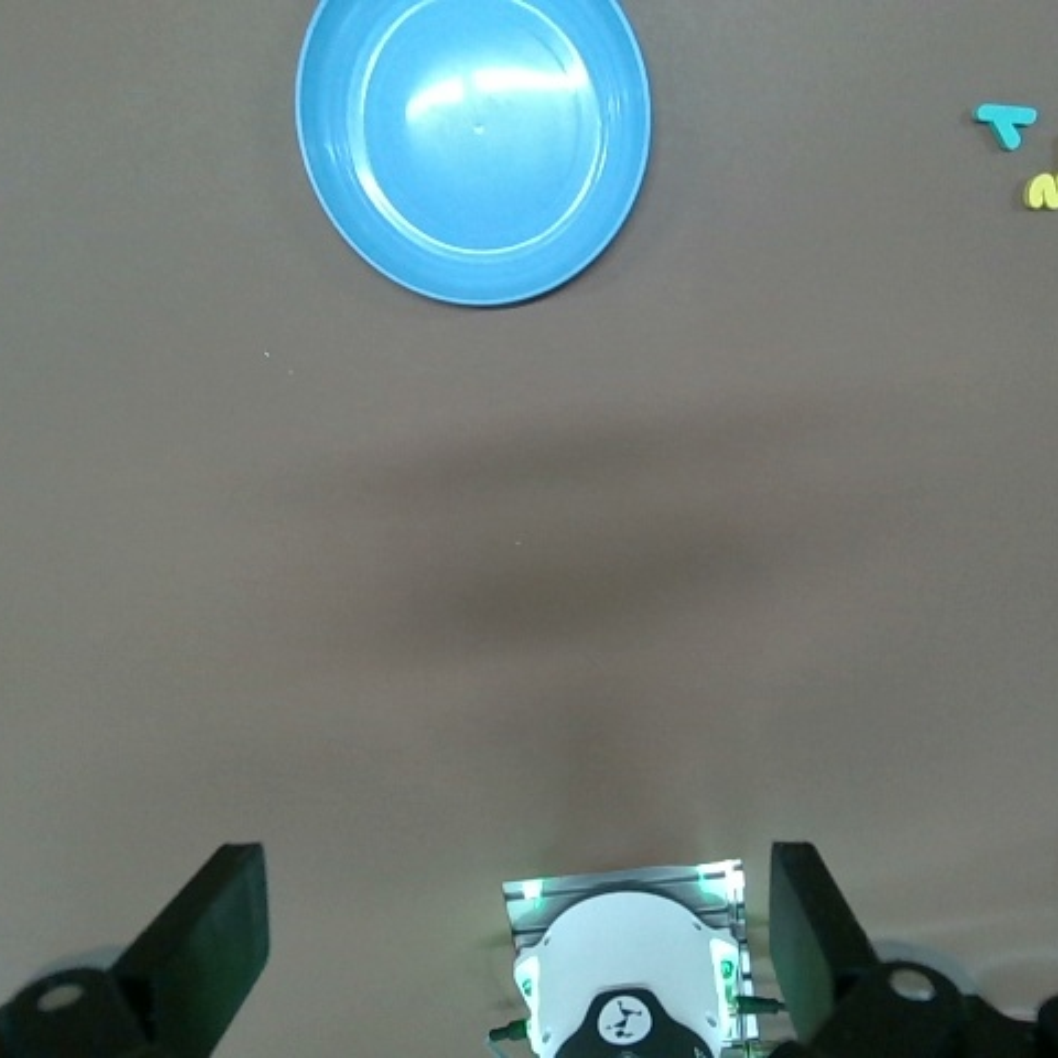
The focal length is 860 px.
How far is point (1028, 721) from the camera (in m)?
0.635
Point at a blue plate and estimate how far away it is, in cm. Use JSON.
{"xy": [477, 131], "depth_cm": 49.0}
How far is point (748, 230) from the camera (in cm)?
51.6
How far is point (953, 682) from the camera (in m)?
0.624
